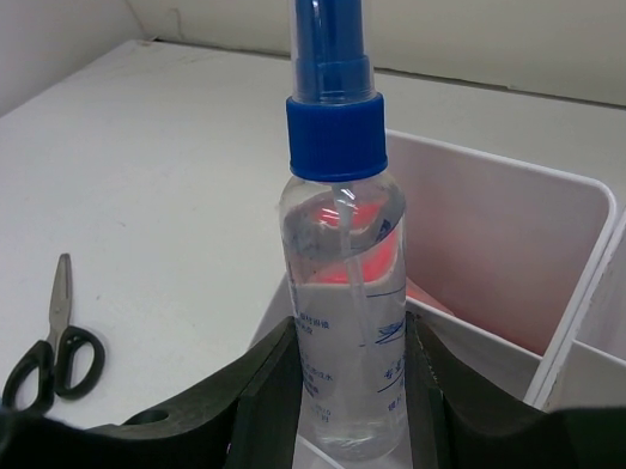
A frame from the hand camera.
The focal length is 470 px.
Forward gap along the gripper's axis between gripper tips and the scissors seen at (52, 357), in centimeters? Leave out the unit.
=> 7.5
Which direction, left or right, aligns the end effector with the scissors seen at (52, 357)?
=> left
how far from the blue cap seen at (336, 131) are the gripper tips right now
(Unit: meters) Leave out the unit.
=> 0.069
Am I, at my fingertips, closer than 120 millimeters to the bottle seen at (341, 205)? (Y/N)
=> Y
